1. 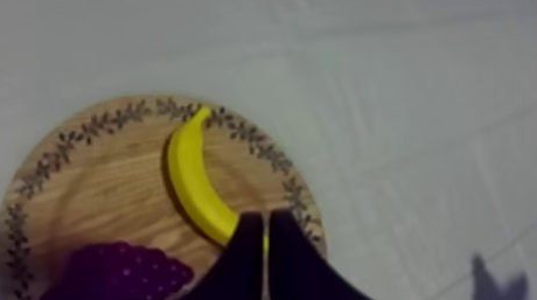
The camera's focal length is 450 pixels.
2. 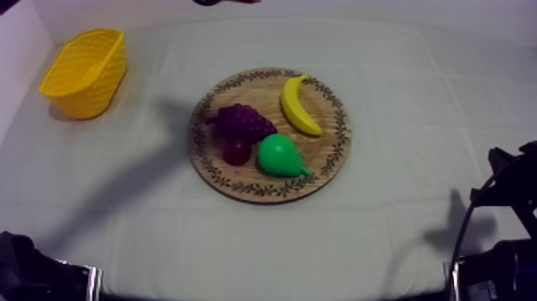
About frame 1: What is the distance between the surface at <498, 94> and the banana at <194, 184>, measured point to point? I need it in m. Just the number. 0.523
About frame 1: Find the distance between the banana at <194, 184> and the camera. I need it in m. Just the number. 0.419
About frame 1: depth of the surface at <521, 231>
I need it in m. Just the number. 0.590
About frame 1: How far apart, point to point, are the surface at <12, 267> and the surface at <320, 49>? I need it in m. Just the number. 0.437
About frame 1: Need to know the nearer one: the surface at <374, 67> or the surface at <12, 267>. surface at <12, 267>
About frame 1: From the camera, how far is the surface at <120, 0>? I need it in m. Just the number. 0.486
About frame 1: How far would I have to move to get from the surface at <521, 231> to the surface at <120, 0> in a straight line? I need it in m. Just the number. 0.632
